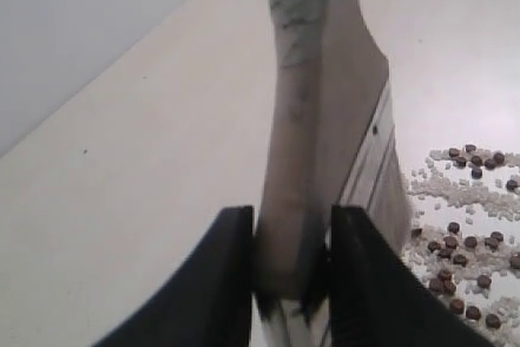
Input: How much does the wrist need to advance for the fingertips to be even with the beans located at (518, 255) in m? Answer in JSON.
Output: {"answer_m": 0.189}
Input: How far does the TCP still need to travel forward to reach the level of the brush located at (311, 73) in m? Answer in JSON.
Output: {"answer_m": 0.009}
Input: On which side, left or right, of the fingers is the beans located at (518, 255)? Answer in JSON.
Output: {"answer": "right"}
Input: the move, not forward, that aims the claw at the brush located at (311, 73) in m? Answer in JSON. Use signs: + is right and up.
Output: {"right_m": 0.002, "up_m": 0.035}
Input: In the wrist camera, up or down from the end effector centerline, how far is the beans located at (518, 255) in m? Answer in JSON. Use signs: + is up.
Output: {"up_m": -0.138}
